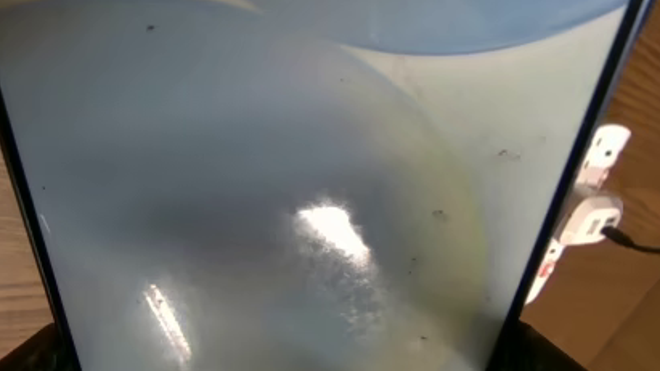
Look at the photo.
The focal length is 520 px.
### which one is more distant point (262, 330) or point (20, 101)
Point (262, 330)

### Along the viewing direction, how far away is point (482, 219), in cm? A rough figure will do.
8 centimetres

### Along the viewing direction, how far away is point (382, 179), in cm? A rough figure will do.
7 centimetres

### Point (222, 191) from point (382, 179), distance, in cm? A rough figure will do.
2 centimetres

